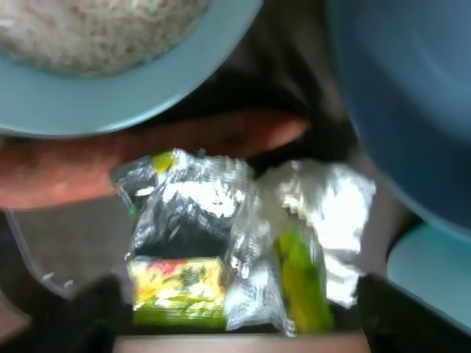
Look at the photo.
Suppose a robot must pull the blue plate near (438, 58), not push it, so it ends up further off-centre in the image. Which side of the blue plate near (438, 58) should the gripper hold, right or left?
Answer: right
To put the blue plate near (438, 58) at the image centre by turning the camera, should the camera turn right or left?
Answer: right
